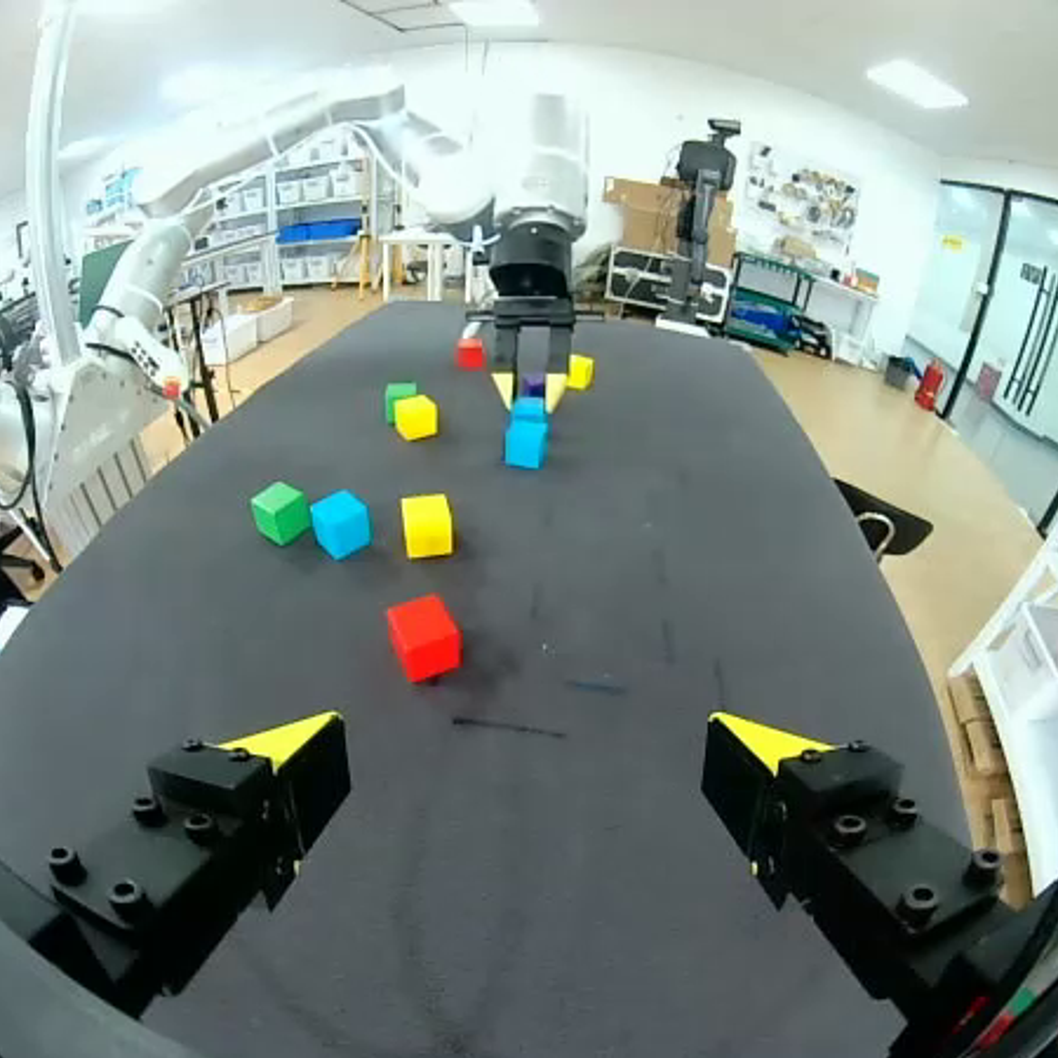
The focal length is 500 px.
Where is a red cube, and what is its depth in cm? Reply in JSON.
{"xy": [422, 628], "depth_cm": 24.7}
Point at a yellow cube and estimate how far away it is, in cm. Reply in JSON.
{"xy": [426, 516], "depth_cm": 31.7}
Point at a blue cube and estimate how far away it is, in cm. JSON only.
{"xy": [344, 527], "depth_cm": 30.9}
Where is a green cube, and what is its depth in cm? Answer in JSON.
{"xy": [280, 511], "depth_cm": 30.9}
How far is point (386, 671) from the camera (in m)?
0.26
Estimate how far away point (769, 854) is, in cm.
6.9
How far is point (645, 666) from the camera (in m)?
0.28
